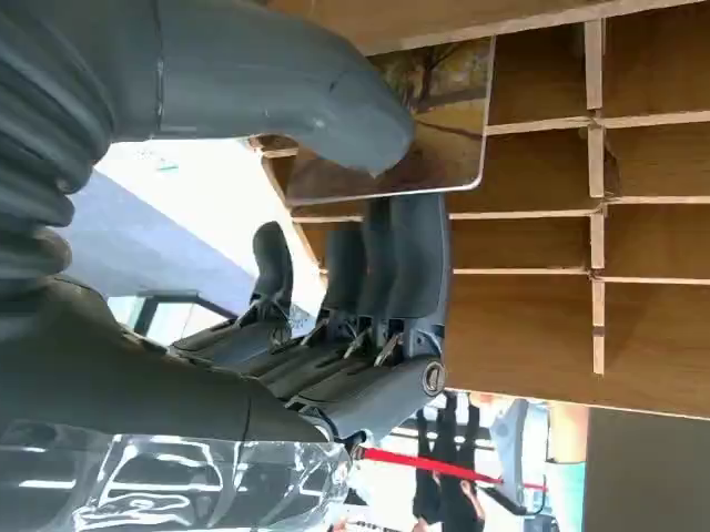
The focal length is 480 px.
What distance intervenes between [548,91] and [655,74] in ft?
0.085

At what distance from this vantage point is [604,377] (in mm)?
174

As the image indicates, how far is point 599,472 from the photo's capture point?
24.7 cm

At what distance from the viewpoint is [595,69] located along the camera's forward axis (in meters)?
0.108

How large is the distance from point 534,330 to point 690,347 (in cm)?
5.7

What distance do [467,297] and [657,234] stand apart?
3.51 inches

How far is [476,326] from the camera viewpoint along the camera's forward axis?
20.6cm

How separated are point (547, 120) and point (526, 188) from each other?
0.026m

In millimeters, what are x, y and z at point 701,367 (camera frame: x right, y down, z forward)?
(126, 37, 162)

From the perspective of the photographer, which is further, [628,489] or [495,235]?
[628,489]

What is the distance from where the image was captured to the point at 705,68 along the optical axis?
0.108m

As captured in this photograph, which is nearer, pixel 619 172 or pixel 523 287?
pixel 619 172

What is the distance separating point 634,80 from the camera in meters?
0.114

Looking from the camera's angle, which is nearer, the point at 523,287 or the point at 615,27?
the point at 615,27

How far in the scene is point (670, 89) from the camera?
0.109 m

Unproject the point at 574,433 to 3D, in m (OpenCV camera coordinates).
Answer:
(0.356, 0.274, 0.746)

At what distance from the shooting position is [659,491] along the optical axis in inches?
9.06

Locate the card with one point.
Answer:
(419, 133)
